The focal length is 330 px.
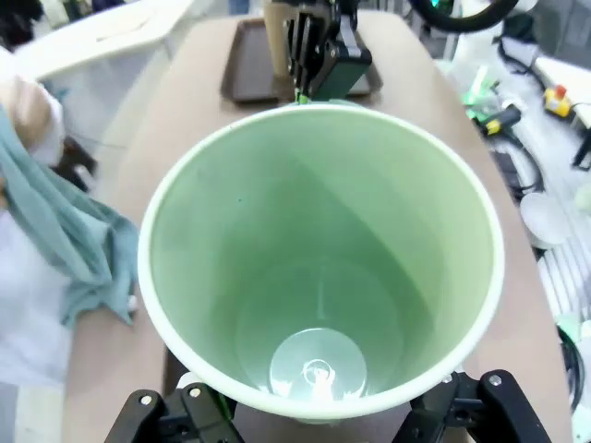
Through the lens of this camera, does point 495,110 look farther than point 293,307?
Yes

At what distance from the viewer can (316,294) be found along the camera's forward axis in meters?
0.177

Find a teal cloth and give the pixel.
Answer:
(74, 240)

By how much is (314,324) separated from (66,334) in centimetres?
35.4

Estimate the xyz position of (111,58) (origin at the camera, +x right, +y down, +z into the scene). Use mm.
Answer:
(-592, -542, 871)

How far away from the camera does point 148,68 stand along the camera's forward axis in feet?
7.708

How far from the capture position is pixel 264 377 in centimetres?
17.0

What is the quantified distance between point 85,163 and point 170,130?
1.634 m

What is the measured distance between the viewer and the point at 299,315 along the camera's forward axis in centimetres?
18.3

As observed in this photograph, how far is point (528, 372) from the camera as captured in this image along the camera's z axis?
0.941 feet

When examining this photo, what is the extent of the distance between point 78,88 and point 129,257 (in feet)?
9.517

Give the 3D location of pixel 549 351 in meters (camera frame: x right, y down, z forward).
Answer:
(0.301, 0.147, 0.295)

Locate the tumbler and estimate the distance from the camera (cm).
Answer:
(319, 258), 16.6 cm

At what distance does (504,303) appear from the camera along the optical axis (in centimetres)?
33.6

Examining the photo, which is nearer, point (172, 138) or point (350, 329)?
point (350, 329)

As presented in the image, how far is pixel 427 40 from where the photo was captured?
258.4 cm

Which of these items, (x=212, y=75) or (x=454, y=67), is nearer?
(x=212, y=75)

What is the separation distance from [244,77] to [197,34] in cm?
32.8

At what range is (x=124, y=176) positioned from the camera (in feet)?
1.574
